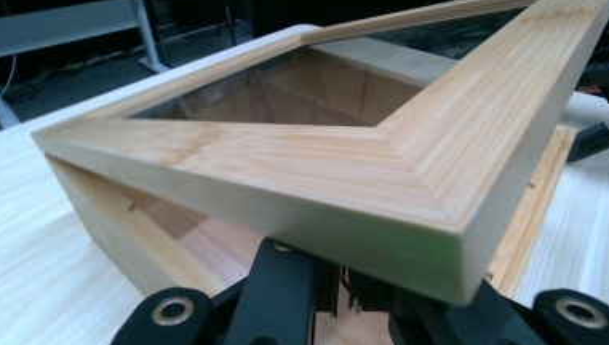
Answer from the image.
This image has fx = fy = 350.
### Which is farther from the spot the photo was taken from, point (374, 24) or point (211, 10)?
point (211, 10)

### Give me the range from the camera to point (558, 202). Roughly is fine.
~274 millimetres

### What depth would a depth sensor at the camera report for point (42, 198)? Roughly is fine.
~274 millimetres

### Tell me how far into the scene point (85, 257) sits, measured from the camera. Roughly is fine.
~230 millimetres

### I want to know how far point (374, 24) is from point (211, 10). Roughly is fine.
~2498 millimetres

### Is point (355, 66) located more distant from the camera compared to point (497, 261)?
yes

